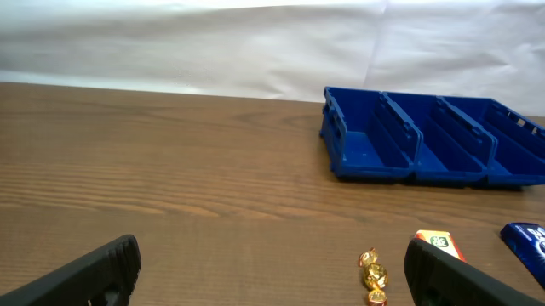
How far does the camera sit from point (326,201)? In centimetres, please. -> Looking through the camera, point (326,201) is about 35.4 centimetres away.
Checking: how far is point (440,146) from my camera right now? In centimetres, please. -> Point (440,146) has a depth from the camera of 44.2 centimetres.
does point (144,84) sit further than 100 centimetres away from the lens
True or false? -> False
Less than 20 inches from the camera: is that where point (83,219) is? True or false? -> True
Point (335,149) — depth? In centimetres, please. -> The camera sees point (335,149) at a depth of 39.0 centimetres.
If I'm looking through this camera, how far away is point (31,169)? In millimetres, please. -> The camera sees point (31,169) at a depth of 363 millimetres.
